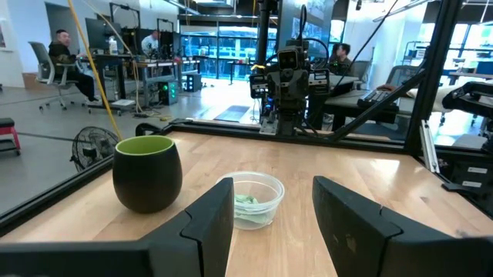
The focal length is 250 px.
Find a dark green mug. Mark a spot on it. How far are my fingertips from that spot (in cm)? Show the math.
Where the fingertips would meet: at (271, 184), depth ≈ 11.0 cm
Dark green mug: at (148, 177), depth ≈ 35.6 cm
Ahead = object depth - fingertip depth = 35.6 - 11.0 = 24.6 cm
Right of the fingertips ≈ -15.4 cm
Down from the fingertips ≈ 3.3 cm
Straight-line distance = √(ahead² + right² + down²) = √(24.6² + (-15.4)² + 3.3²) = 29.2 cm
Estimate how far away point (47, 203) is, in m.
0.390
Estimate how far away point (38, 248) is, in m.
0.035
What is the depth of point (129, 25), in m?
4.826
